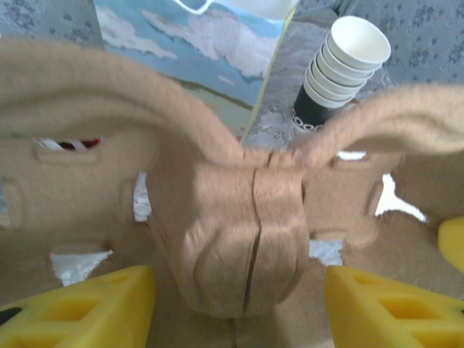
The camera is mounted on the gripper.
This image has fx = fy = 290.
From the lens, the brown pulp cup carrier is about 3 inches away.
